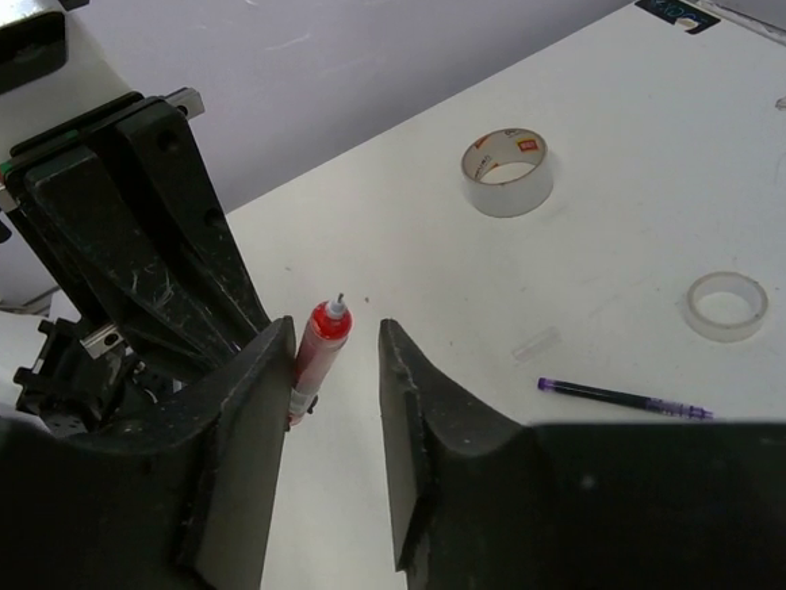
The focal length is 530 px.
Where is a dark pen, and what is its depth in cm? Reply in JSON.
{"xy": [658, 406], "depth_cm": 36.9}
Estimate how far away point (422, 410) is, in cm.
8.5
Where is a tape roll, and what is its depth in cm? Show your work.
Location: (510, 198)
Endpoints: (463, 181), (550, 165)
Apparent size = sqrt((550 - 463)^2 + (181 - 165)^2) = 88 px
Real size ≈ 8.3 cm
Depth = focal length * real size / apparent size = 530 * 8.3 / 88 = 50.0 cm
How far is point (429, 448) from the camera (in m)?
0.064
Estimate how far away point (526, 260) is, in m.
0.492
